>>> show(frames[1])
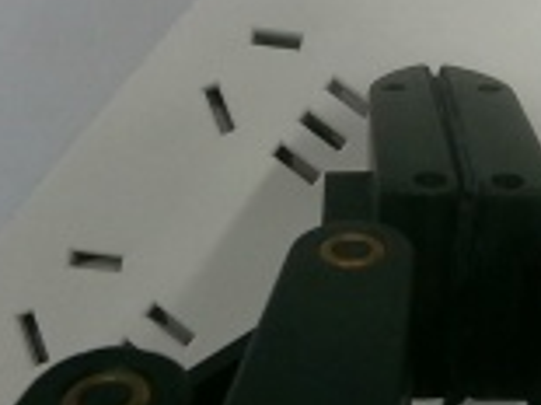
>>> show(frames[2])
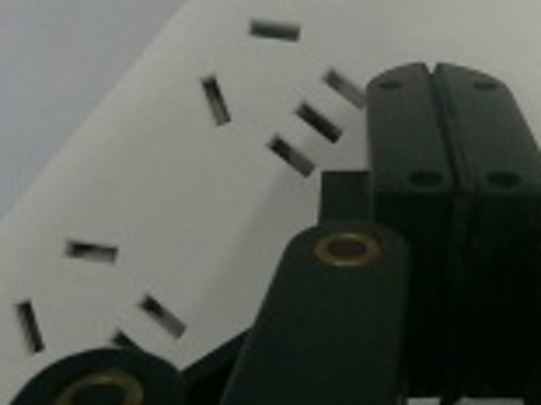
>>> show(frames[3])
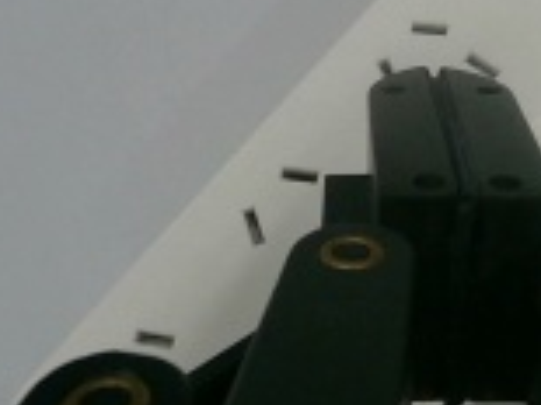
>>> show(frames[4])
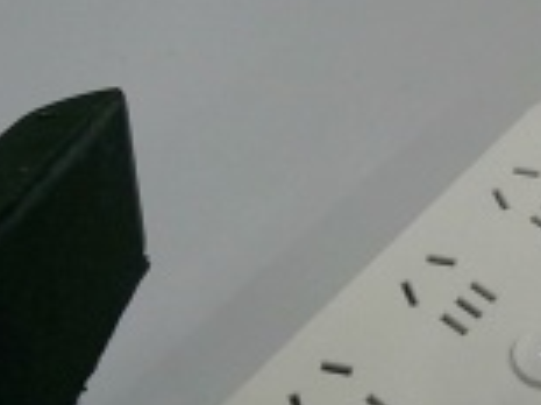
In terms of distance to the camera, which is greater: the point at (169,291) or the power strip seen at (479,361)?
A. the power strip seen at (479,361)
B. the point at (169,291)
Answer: B
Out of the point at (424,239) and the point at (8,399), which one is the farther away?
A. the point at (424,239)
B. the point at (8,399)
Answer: A
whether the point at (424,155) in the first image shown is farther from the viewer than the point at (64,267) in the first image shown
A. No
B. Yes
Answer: A
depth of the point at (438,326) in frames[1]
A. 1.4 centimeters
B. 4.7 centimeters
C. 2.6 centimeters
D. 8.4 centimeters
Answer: D
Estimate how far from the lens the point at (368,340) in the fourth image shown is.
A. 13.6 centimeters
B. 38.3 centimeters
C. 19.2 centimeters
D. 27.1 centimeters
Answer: C
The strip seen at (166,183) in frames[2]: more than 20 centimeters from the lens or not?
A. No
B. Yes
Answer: A
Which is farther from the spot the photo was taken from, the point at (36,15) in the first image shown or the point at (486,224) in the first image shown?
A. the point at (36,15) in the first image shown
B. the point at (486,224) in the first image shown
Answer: A
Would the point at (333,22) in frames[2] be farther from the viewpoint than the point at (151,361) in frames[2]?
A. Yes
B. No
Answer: A
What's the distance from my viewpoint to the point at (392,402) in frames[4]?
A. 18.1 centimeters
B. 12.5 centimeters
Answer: A
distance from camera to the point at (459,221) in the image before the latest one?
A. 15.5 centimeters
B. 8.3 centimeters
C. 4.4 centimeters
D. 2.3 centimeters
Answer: B
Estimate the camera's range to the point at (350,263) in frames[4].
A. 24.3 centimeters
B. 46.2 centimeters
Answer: A
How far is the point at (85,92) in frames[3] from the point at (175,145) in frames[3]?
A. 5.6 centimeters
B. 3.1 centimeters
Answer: B
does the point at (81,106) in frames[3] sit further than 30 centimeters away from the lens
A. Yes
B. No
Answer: B
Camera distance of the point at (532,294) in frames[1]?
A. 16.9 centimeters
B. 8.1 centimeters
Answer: B
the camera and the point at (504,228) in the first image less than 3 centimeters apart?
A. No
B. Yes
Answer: A
